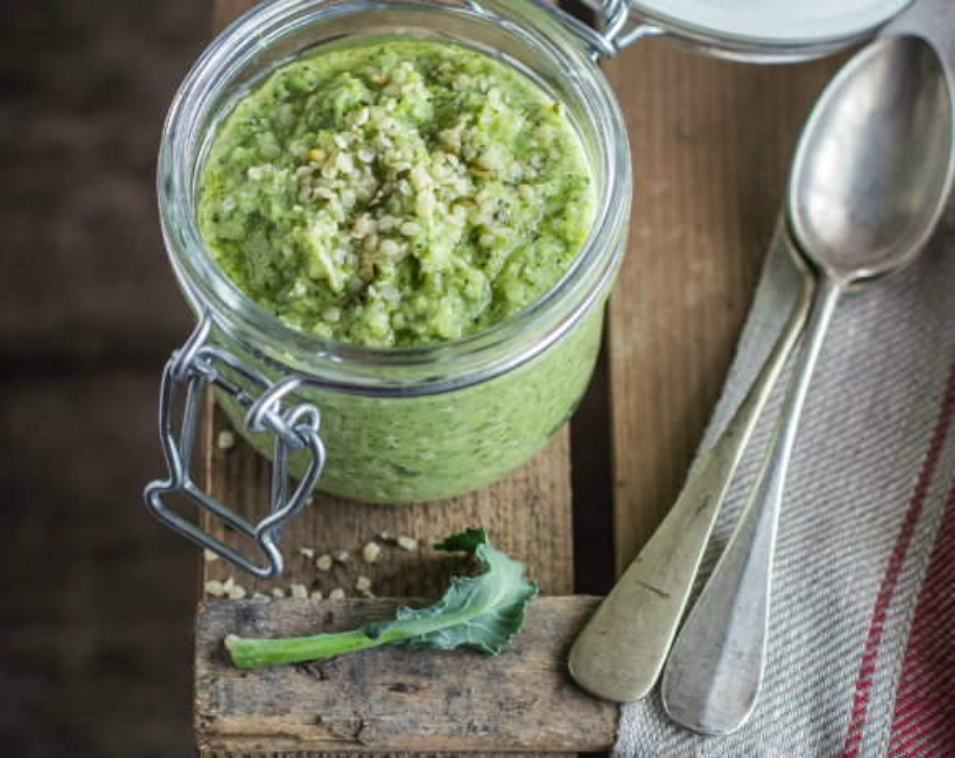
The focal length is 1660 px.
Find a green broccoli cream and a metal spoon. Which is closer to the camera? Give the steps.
Green broccoli cream: pixel (407, 246), depth ~ 33.3 cm
Metal spoon: pixel (674, 546), depth ~ 37.7 cm
Compare the depths: 33.3 < 37.7
Closer: green broccoli cream
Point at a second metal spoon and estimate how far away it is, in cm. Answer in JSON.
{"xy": [845, 244], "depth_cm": 41.6}
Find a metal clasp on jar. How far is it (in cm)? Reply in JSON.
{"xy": [257, 421], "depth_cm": 31.3}
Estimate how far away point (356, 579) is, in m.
0.388
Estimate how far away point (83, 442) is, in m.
0.547
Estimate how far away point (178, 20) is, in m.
0.572
